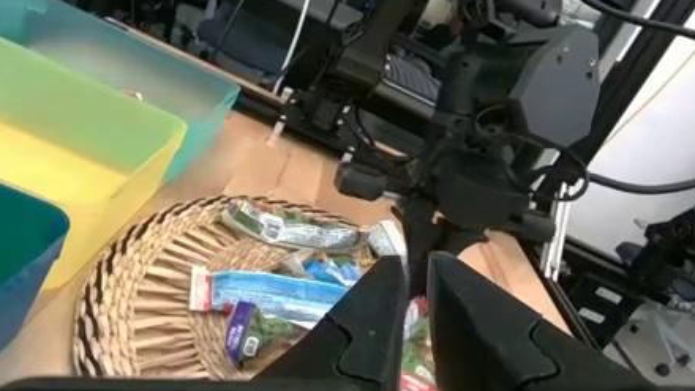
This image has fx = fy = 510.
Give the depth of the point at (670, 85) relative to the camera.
approx. 211.0 cm

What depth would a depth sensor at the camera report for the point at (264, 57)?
approx. 135.5 cm

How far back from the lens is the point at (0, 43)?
approx. 40.9 cm

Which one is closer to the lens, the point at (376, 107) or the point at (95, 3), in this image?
the point at (376, 107)

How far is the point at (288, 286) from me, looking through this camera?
approx. 35.1 cm

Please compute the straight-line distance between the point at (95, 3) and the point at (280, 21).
approx. 122.7 cm

